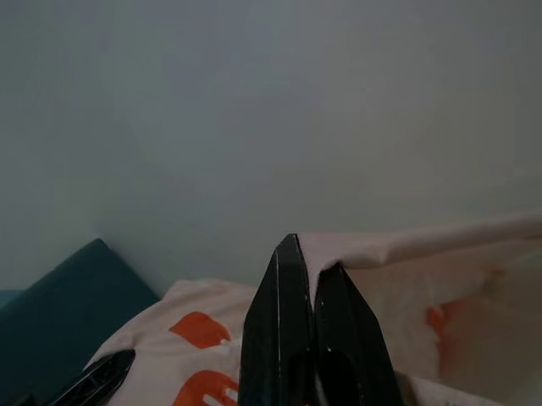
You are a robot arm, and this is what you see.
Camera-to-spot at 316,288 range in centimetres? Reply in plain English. The range from the camera to the spot at 316,288 is 7.9 cm.
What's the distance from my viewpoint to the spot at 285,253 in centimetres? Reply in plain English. From the viewpoint of this photo, the spot at 285,253 is 9.0 cm away.
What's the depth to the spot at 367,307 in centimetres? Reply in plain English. The spot at 367,307 sits 7.7 cm from the camera.
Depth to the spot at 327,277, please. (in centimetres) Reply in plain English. The distance between the lens and the spot at 327,277 is 8.3 cm.
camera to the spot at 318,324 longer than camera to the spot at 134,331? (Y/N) N
